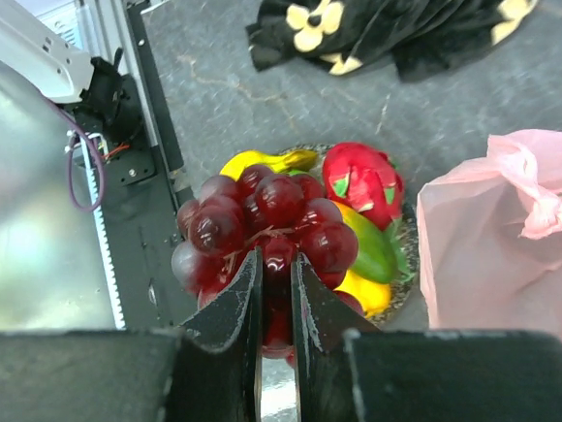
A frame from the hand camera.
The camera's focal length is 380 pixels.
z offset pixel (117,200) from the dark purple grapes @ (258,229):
17.4 inches
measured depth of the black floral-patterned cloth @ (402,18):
20.8 inches
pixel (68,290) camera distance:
22.7 inches
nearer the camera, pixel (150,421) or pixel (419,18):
pixel (150,421)
